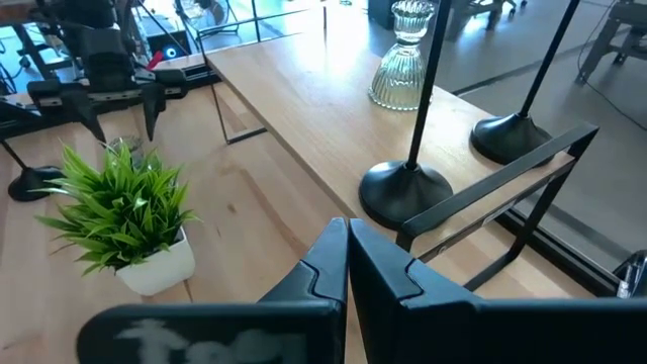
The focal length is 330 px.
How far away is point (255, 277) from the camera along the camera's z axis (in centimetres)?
35.9

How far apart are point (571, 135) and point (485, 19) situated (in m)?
3.88

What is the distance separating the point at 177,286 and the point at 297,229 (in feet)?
0.48

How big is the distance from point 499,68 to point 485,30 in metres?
0.90

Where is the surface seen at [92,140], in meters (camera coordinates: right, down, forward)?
(-0.391, -0.067, 0.556)

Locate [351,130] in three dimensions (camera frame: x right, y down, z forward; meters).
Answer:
(0.028, -0.046, 0.312)

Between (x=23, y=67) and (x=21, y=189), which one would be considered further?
(x=23, y=67)

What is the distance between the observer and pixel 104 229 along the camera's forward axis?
264mm

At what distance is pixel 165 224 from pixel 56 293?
0.17m

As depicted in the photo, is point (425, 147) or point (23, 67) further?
point (23, 67)

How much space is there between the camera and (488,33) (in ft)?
10.61

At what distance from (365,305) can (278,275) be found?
292 millimetres

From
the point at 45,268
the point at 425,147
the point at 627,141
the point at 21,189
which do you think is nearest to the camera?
the point at 425,147

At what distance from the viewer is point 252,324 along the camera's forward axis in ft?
0.11

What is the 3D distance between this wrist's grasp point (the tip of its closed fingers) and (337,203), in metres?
0.14

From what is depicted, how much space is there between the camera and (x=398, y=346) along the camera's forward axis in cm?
6.2

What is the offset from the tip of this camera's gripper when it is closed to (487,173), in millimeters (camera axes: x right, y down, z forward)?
(124, -23, 155)

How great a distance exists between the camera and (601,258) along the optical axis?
4.396 ft

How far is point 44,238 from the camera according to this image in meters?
0.40

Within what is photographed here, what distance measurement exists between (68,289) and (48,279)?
0.03 meters

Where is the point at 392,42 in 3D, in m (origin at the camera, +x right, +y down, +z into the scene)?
(0.653, -1.253, 3.012)

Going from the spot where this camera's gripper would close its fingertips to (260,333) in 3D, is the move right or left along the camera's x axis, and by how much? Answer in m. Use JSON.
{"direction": "left", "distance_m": 0.017}

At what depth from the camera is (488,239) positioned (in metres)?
0.39

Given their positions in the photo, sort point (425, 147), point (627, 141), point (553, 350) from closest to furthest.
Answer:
point (553, 350)
point (425, 147)
point (627, 141)

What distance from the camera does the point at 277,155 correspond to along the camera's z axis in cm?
52.0

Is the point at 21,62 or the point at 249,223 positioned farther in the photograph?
the point at 21,62

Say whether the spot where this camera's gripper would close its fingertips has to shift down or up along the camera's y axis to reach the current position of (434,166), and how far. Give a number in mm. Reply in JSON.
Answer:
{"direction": "up", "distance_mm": 29}
